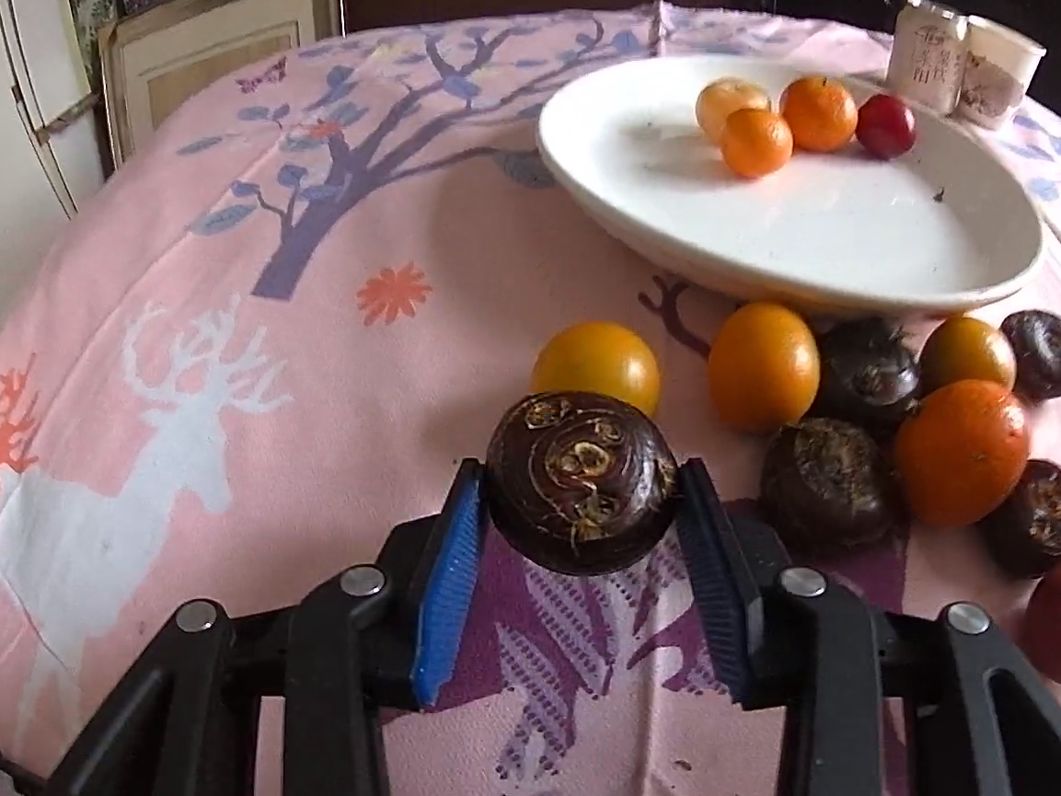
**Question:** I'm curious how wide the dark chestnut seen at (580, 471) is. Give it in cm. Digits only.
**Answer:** 3.9

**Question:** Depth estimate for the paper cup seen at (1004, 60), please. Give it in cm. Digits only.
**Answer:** 31.3

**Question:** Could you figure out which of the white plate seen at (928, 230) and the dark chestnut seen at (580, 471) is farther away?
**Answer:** white plate

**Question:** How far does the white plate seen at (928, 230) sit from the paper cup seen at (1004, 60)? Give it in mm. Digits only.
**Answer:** 243

